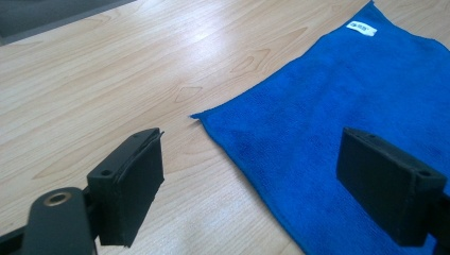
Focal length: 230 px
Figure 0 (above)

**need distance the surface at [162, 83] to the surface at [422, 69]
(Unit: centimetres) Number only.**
29.1

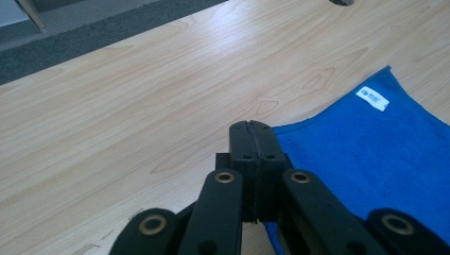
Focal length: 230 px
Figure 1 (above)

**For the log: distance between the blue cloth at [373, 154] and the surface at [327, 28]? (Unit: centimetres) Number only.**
20.0

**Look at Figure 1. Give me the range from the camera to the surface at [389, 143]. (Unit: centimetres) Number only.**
24.3

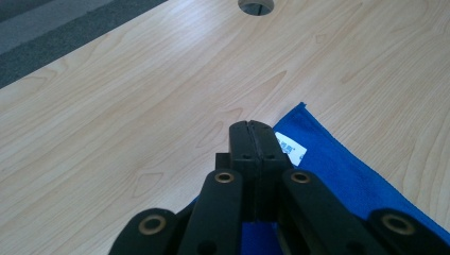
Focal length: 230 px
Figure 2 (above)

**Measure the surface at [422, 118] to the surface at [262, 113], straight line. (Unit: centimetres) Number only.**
16.7

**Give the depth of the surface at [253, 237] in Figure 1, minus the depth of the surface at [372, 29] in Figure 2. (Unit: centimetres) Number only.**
-10.1

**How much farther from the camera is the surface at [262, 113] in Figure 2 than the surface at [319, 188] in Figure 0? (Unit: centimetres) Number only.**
5.6

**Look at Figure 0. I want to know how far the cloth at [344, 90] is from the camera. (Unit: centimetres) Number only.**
23.4

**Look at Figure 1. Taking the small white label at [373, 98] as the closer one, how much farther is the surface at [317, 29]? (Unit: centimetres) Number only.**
6.4

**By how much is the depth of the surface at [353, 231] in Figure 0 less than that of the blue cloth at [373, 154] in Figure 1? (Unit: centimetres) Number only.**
7.5

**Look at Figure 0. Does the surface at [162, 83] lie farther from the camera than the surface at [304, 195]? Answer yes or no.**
yes

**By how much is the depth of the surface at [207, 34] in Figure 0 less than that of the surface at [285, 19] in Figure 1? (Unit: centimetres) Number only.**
5.9

